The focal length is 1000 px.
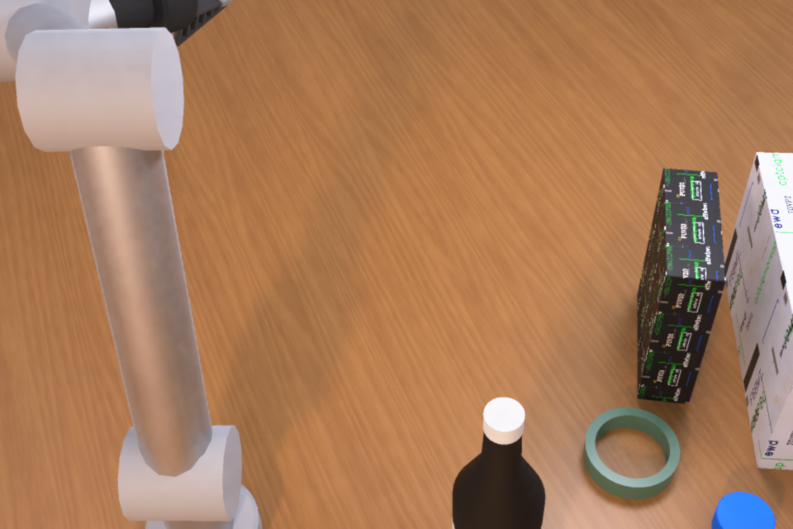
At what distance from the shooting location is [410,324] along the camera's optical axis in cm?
118.8

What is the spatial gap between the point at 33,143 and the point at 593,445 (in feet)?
2.065

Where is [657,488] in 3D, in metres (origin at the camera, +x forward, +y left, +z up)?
(1.012, -0.263, -0.226)

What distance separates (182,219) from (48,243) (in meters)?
0.175

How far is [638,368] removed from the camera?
44.15 inches

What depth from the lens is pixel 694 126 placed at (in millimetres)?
1409

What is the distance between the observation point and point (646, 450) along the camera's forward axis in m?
1.059

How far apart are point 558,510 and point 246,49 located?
35.68 inches

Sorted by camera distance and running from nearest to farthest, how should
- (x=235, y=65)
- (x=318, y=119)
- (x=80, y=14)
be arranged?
1. (x=80, y=14)
2. (x=318, y=119)
3. (x=235, y=65)

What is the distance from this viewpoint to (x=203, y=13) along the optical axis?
1127mm

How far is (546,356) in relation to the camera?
1.147 metres

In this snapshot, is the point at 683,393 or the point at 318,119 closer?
the point at 683,393

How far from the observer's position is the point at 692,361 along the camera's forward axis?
104.1 centimetres

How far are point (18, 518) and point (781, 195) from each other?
33.73 inches

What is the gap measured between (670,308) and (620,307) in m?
0.205

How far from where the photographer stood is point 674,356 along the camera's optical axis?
3.410ft

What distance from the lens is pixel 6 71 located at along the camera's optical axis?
0.931 metres

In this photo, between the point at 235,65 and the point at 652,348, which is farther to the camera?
the point at 235,65

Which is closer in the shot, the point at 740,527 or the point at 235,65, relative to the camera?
the point at 740,527

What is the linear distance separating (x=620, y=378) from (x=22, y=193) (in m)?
0.830

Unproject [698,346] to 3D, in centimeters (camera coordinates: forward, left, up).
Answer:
(102.2, -30.7, -8.4)

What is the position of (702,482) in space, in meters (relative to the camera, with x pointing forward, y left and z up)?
(1.030, -0.314, -0.223)

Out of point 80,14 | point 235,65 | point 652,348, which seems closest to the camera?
point 80,14
